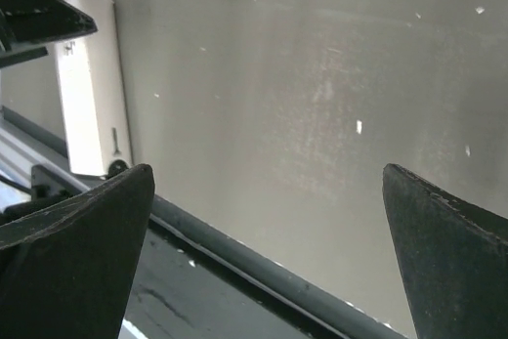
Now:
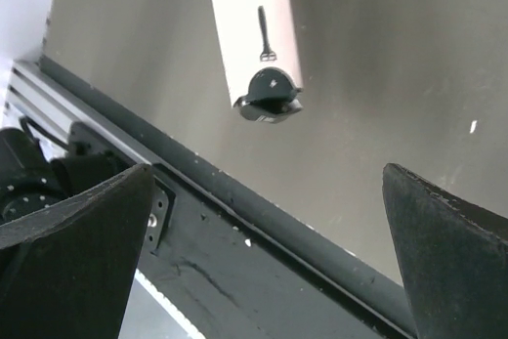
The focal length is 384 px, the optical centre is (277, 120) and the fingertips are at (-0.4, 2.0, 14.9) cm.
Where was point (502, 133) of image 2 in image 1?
[385, 130]
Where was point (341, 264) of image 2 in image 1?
[277, 274]
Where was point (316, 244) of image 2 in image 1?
[251, 258]
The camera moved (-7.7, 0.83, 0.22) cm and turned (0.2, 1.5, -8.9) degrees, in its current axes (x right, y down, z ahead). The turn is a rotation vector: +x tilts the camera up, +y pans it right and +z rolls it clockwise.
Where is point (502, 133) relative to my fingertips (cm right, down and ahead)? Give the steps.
In image 1: (385, 130)
Lens distortion: small
Corrected for the turn = (385, 130) rotated by (-0.2, -1.5, 8.9) degrees = (371, 147)
Parallax in x = 371 - 502 = -131 px
Pixels from centre = 371 - 277 = 94 px
Depth = (focal length · move right - pixels from centre · move ahead) / parallax = (384 · (-7.7) - 94 · 0.22) / (-131) = (-2956.8 - 20.68) / (-131) = -2977.48 / (-131) = 22.7 cm
Right of the camera ≈ 13.5 cm
Down from the camera ≈ 0.8 cm
Offset = (right, down, depth) - fingertips = (13.5, 0.8, 22.7) - (-0.4, 2.0, 14.9) = (13.9, -1.2, 7.8) cm
Between the fingers? no
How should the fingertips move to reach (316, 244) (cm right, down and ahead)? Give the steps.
In image 1: (251, 258)
Lens distortion: small
Corrected for the turn = (251, 258) rotated by (-0.2, -1.5, 8.9) degrees = (220, 253)
Parallax in x = 220 - 316 = -96 px
Pixels from centre = 220 - 277 = -57 px
Depth = (focal length · move right - pixels from centre · move ahead) / parallax = (384 · (-7.7) - (-57) · 0.22) / (-96) = (-2956.8 - (-12.54)) / (-96) = -2944.26 / (-96) = 30.7 cm
Right of the camera = (x - centre x) · depth / focal length = (316 - 277) · 30.7 / 384 = 3.1 cm
Down from the camera = (y - centre y) · depth / focal length = (244 - 120) · 30.7 / 384 = 9.9 cm
Offset = (right, down, depth) - fingertips = (3.1, 9.9, 30.7) - (-0.4, 2.0, 14.9) = (3.5, 7.9, 15.8) cm
Between the fingers? no
